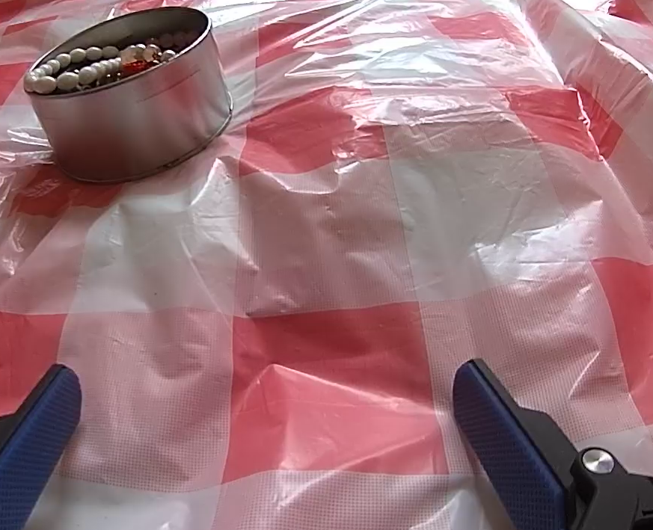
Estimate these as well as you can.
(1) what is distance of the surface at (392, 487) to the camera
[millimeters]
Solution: 101 mm.
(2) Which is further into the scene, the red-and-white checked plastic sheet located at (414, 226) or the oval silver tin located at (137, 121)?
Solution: The oval silver tin.
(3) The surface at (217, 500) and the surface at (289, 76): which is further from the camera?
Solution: The surface at (289, 76).
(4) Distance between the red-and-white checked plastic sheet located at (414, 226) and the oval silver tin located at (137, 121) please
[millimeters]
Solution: 119 mm.
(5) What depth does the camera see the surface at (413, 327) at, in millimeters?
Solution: 127 mm.
